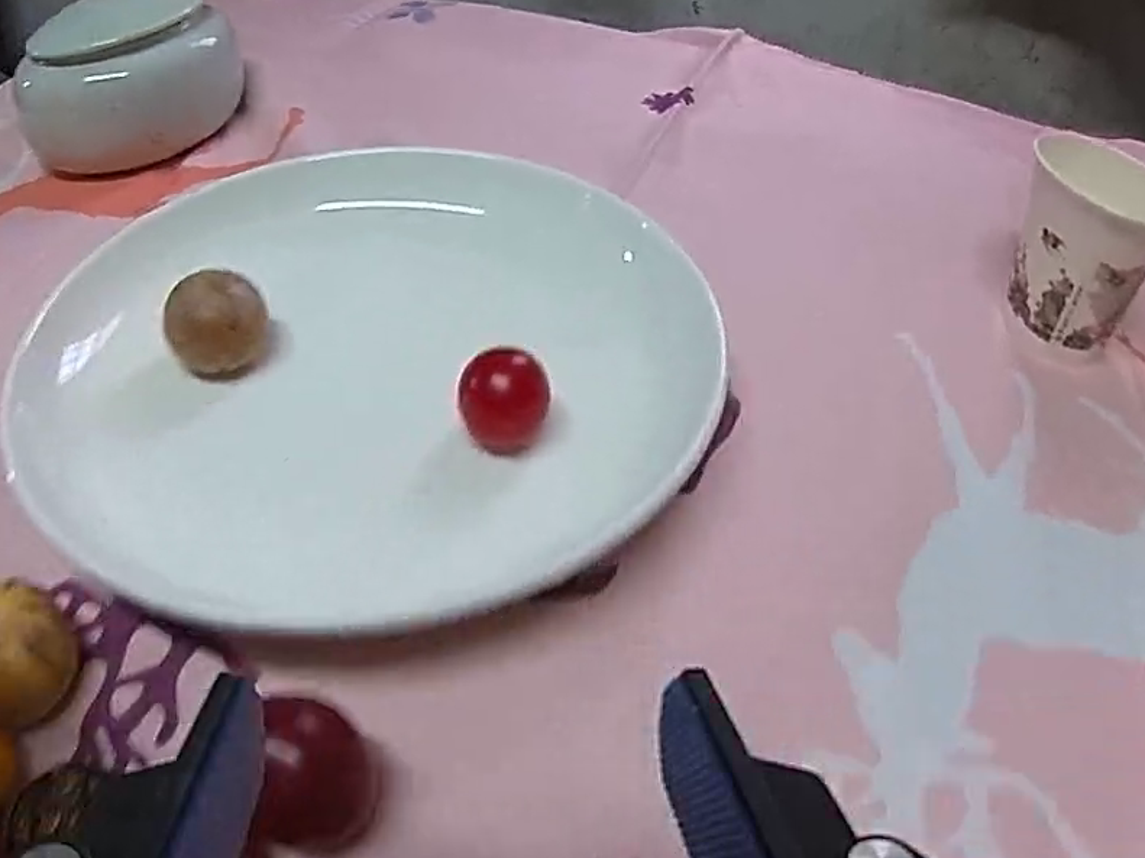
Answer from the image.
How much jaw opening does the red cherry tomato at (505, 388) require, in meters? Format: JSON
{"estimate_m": 0.030}

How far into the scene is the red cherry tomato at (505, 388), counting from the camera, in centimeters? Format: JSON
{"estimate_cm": 28.4}

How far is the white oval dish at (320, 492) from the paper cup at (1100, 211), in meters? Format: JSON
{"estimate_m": 0.309}

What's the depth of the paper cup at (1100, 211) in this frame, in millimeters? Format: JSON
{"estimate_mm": 266}

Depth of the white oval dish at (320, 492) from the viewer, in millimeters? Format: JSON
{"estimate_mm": 290}

